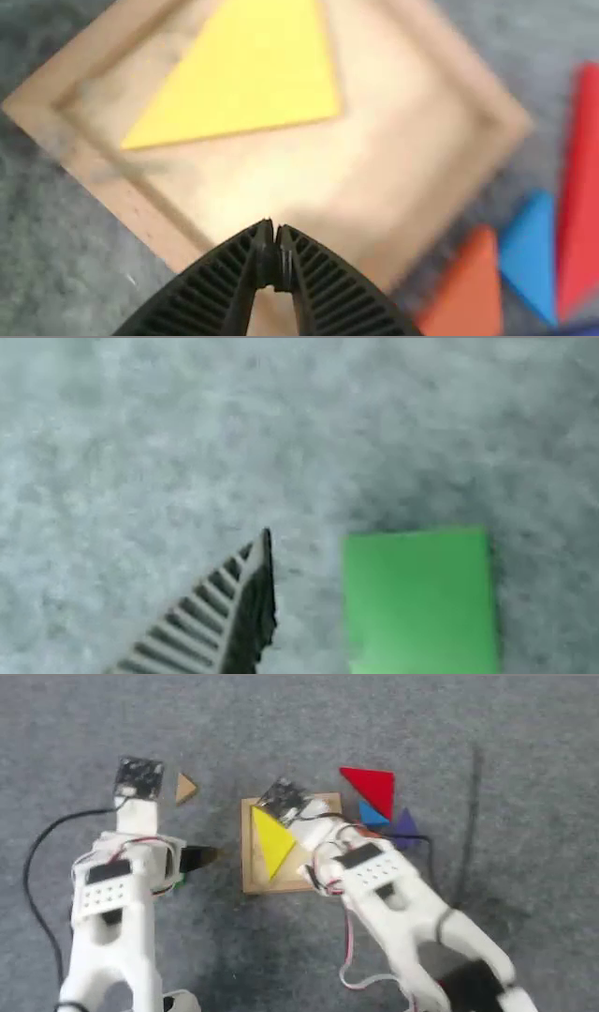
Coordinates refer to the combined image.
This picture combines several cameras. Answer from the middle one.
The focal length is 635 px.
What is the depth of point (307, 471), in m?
0.167
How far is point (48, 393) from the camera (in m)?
0.185
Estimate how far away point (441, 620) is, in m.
0.150
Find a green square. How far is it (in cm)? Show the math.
Pixel: (420, 602)
Endpoints: (343, 607), (497, 602)
Size in pixels = √((497 − 343)² + (607 − 602)²) = 154 px
Real size ≈ 3.6 cm
Depth = focal length × real size ÷ size in pixels = 635 × 3.6 ÷ 154 = 14.8 cm
